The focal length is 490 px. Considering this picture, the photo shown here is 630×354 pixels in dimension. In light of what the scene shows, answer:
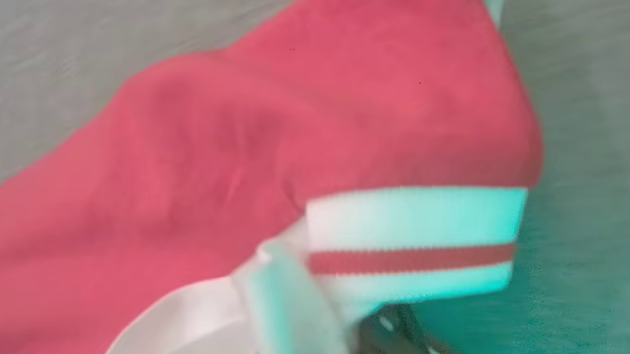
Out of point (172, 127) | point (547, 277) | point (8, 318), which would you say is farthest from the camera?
point (8, 318)

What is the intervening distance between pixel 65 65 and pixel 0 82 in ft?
0.10

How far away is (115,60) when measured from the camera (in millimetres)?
155

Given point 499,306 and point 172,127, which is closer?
point 499,306

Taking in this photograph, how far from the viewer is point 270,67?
117 mm

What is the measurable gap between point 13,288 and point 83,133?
0.05 metres

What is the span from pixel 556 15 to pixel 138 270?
0.12 m

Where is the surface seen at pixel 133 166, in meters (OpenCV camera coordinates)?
(-0.046, -0.002, 0.129)

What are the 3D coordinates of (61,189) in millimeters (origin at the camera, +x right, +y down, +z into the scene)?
(-71, 4, 142)

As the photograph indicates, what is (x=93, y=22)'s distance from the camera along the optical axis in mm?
162

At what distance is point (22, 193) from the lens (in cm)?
15.3

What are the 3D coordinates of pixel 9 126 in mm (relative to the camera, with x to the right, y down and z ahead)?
(-102, -17, 171)

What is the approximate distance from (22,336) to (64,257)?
0.03 meters

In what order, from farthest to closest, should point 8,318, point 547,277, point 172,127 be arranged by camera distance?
point 8,318
point 172,127
point 547,277

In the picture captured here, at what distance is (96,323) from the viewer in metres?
0.13

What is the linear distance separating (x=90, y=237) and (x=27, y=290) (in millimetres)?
28

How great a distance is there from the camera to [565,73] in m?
0.10

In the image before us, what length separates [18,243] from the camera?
14.6 centimetres

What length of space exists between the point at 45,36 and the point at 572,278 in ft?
0.56

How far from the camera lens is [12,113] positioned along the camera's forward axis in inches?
6.72

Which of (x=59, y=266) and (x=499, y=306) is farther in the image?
(x=59, y=266)

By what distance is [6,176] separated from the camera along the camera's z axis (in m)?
0.17
